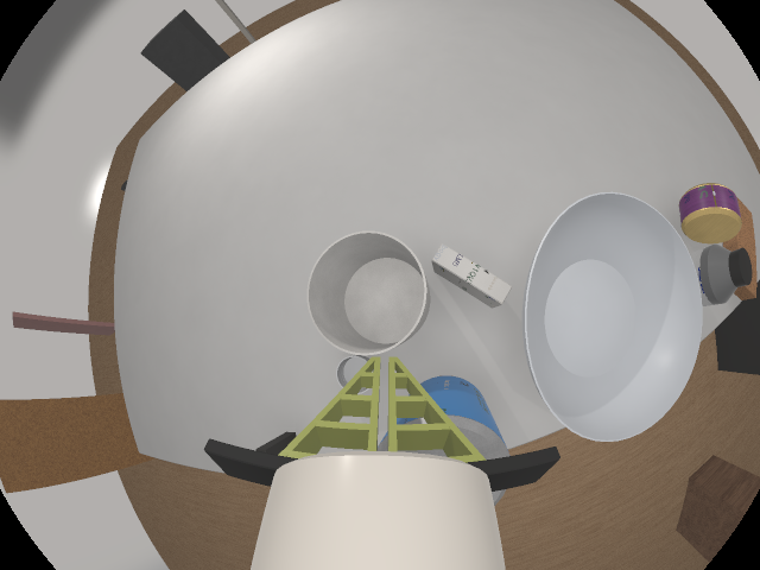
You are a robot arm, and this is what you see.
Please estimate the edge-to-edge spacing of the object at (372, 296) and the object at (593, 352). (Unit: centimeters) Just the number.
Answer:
6.2
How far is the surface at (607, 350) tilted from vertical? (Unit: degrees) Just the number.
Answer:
90
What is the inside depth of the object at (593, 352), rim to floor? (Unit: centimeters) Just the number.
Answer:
6.2
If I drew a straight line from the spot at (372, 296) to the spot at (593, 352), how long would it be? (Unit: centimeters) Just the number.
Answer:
20.8
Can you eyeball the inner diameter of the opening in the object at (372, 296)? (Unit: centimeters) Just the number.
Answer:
8.0
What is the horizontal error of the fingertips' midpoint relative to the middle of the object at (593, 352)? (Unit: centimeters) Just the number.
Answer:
17.1
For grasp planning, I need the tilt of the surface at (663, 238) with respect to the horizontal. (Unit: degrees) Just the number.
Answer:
73
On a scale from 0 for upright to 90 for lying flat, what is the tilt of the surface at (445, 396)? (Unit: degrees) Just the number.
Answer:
0
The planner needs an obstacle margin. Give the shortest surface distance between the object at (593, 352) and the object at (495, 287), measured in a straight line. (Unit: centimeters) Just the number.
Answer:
1.0
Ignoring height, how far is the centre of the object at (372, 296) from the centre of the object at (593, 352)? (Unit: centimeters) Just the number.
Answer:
19.3
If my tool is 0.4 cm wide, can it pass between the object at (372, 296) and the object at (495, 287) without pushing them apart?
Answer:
Yes
